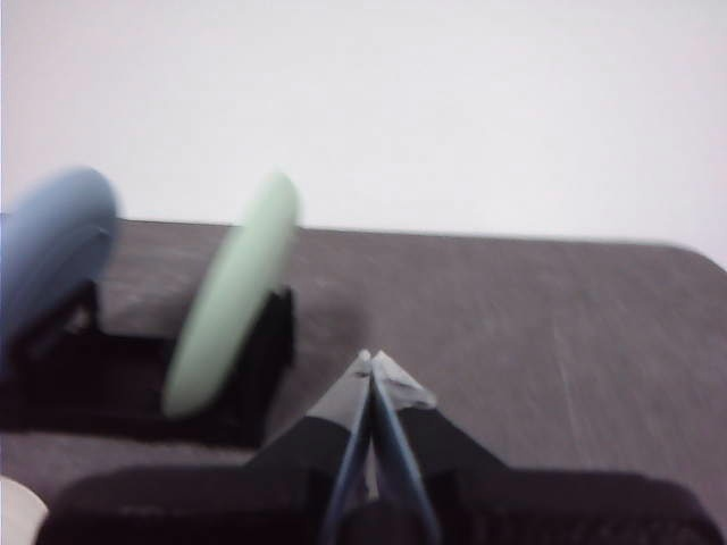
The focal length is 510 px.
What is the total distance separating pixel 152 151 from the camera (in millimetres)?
785

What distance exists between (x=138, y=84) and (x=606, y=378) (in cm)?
71.5

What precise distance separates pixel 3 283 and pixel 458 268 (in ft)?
1.627

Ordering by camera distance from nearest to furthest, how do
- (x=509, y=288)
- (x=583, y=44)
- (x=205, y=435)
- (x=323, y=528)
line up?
1. (x=323, y=528)
2. (x=205, y=435)
3. (x=509, y=288)
4. (x=583, y=44)

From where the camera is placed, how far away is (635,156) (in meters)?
0.734

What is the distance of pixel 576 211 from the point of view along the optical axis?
0.778 meters

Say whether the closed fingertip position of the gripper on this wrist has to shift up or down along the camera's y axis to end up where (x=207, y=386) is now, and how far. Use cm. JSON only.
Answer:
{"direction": "down", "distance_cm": 5.0}

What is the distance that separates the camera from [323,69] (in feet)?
2.345

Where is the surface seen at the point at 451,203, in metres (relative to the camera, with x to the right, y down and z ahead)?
(0.122, -0.104, 0.790)

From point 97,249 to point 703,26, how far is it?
0.754 m

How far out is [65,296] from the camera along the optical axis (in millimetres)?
423

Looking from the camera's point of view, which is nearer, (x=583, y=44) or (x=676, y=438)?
(x=676, y=438)

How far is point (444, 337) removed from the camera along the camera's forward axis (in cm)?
52.2

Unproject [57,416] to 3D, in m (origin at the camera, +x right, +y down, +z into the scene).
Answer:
(-0.236, 0.109, 0.385)

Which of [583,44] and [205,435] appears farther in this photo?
[583,44]

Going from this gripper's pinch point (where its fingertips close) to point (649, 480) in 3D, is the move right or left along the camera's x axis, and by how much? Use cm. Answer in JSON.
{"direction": "right", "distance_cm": 3.1}

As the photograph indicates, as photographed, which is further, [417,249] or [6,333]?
[417,249]

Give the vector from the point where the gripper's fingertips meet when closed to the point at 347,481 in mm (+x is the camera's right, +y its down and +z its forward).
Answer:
(-4, 11, -45)

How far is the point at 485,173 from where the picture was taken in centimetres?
76.3

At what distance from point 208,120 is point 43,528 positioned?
77.7 cm

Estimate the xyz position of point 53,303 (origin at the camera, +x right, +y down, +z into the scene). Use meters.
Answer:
(-0.251, 0.026, 0.406)

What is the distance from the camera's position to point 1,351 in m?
0.358

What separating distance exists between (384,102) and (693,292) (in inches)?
18.52

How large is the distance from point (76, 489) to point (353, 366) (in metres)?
0.073

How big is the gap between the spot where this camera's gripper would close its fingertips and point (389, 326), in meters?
0.407

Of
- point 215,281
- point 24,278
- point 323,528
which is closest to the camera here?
point 323,528

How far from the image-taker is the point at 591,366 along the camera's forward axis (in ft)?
1.582
